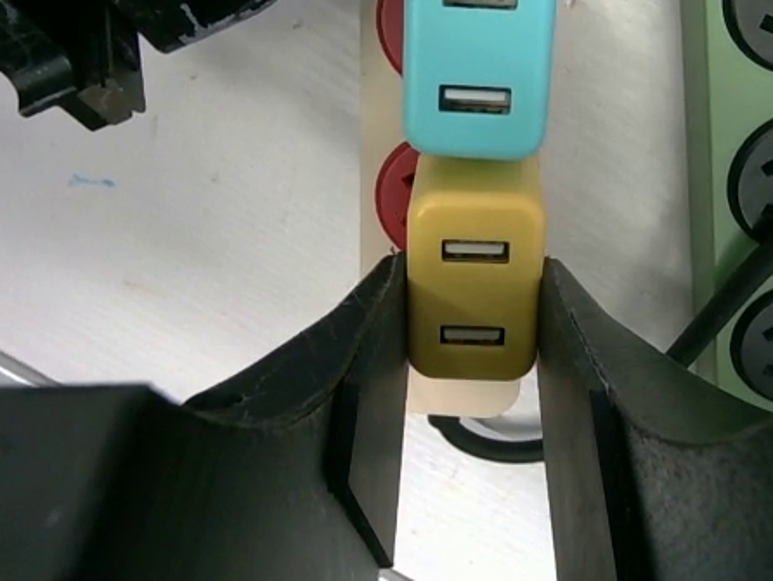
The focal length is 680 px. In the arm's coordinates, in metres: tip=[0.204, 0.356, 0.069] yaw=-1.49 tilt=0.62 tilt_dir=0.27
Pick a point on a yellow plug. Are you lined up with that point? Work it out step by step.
Yellow plug: at (475, 212)
Where the gripper would land if it went straight down: (473, 274)
Gap right in the picture ~ 0.004 m
Gap up in the picture ~ 0.020 m
Picture right, in the arm's axes = (cos(yaw), sin(yaw)) = (cos(-1.49), sin(-1.49)) = (0.081, -0.997)
Picture up, in the arm's axes = (-sin(yaw), cos(yaw)) = (0.997, 0.081)
Move = gap right * picture right + gap up * picture up = 0.004 * (0.081, -0.997) + 0.020 * (0.997, 0.081) = (0.020, -0.002) m
New position = tip + move = (0.204, 0.356) + (0.020, -0.002) = (0.224, 0.354) m
Length of the move = sqrt(0.020**2 + (-0.002)**2) = 0.02010 m
Lined up (within 0.02 m)? 0.02010 >= 0.02, so no
